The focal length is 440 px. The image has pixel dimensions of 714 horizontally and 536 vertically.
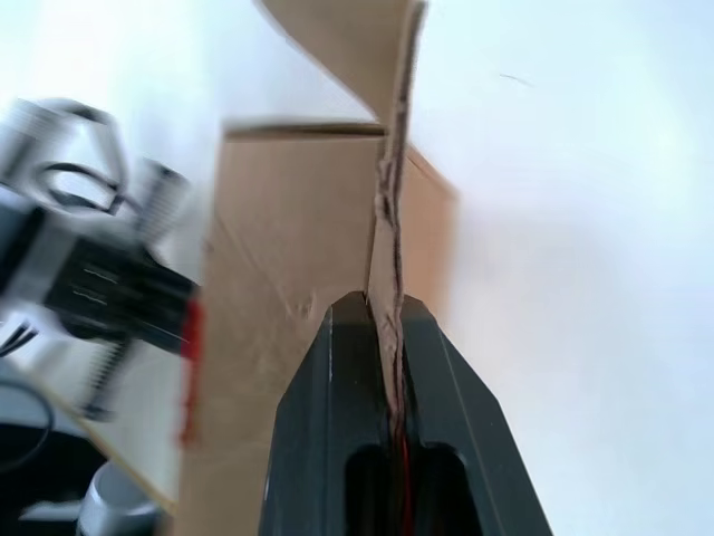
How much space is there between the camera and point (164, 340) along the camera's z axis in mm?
190

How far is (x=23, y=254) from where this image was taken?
0.610 feet

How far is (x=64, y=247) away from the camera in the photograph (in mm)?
189

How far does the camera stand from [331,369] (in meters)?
0.066

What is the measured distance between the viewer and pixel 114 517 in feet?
1.171

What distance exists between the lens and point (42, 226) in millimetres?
187

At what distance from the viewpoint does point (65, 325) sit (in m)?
0.190

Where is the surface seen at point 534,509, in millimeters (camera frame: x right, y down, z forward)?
(24, 32, 57)

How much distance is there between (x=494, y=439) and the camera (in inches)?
2.43

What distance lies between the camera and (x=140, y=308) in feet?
0.618

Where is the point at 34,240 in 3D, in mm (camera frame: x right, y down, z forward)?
(-135, -11, 186)
